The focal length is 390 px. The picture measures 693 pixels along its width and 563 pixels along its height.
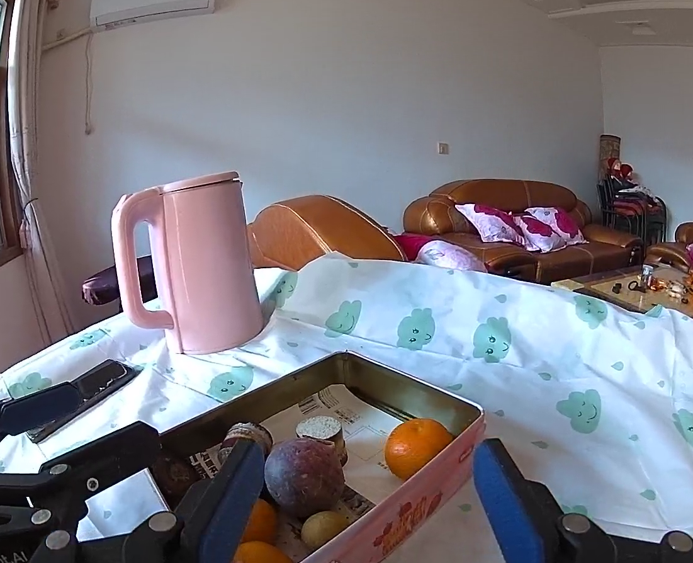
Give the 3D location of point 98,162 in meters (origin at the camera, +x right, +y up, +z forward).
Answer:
(-1.484, 0.775, 1.912)

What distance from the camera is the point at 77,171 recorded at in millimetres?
1858

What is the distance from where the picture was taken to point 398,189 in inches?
109.94

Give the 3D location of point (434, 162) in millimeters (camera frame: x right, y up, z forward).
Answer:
(666, 944, 2863)

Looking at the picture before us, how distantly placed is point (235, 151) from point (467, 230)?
5.238 ft

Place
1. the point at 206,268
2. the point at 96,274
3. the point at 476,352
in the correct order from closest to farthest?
1. the point at 476,352
2. the point at 206,268
3. the point at 96,274

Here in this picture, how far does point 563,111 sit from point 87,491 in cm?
438.9

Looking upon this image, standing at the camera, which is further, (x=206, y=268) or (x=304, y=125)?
(x=304, y=125)

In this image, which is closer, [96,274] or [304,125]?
[96,274]

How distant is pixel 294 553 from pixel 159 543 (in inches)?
6.40

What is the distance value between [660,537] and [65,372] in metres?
0.615

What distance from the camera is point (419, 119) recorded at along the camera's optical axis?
2732mm

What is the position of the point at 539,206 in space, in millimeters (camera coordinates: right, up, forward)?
(1608, 682, 2947)

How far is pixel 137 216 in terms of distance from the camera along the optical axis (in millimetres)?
387

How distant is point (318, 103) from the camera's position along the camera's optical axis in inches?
94.89

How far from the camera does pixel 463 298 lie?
1.469 feet

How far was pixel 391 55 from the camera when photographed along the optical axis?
8.279 feet

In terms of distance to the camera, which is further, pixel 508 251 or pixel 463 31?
pixel 463 31

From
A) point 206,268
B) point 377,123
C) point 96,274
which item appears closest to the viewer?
point 206,268

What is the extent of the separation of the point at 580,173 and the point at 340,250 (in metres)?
3.549

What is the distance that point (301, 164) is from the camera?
97.07 inches

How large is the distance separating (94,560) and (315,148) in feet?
8.570

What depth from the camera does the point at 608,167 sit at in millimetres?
3354
